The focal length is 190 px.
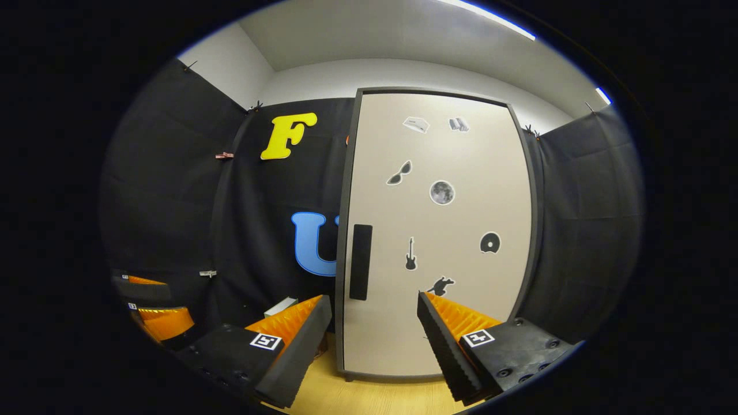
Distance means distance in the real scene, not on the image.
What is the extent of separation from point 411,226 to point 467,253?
4.61 inches

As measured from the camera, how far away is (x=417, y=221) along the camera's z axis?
309 millimetres

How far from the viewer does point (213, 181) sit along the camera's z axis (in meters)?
0.752

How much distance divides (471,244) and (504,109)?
0.385 m

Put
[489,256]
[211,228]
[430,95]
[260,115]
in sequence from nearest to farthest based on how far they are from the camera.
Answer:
[489,256]
[430,95]
[211,228]
[260,115]

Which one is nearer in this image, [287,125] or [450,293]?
[450,293]

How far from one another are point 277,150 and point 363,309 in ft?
3.007

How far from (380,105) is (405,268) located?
1.260 feet

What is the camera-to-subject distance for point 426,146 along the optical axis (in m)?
0.320

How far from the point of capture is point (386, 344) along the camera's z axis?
0.293 meters

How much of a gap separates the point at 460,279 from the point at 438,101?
1.388 feet

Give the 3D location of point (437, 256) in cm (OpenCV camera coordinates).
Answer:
(11.6, 8.6, 29.6)

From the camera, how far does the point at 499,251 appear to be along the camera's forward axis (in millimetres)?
277

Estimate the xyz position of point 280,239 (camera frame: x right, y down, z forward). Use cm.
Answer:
(-43.2, 15.0, 80.8)

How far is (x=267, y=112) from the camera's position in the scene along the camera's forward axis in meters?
0.881

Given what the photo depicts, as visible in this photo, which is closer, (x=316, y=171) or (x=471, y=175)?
(x=471, y=175)

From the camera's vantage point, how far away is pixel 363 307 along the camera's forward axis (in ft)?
1.011

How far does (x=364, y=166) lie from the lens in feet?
1.105

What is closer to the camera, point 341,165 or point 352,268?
point 352,268

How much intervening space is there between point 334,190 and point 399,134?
0.533 meters

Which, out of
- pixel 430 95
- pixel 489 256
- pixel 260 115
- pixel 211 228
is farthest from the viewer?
pixel 260 115

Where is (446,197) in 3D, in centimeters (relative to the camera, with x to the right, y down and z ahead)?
(13.3, -2.9, 30.4)

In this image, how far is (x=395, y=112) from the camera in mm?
340
